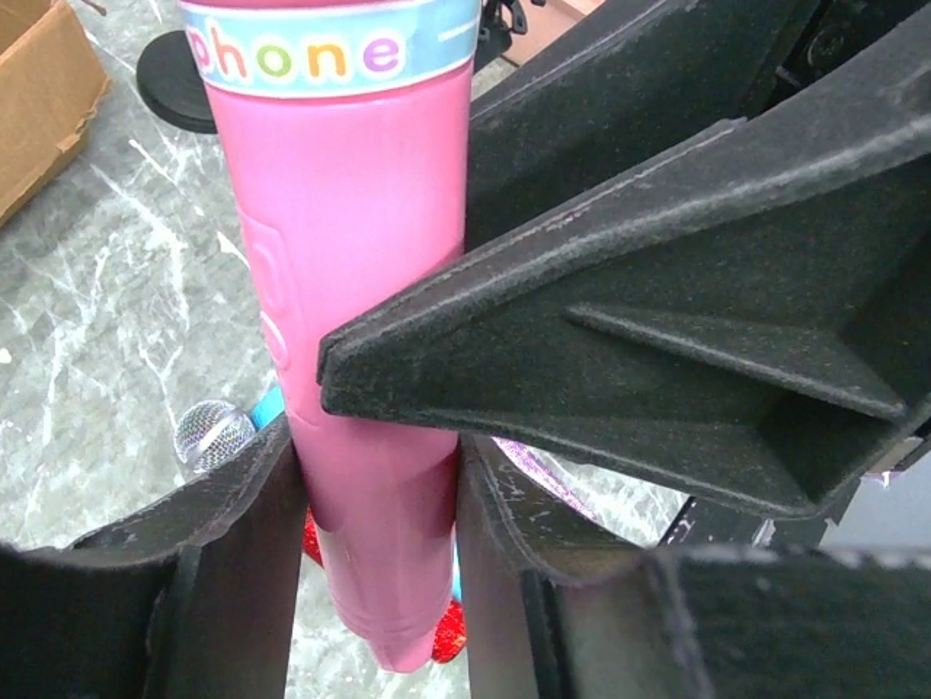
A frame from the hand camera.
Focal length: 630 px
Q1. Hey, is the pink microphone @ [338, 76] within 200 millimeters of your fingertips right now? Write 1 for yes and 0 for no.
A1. 1

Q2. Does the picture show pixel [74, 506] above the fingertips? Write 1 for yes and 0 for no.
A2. 0

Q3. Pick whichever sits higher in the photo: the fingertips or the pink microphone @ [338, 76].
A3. the pink microphone @ [338, 76]

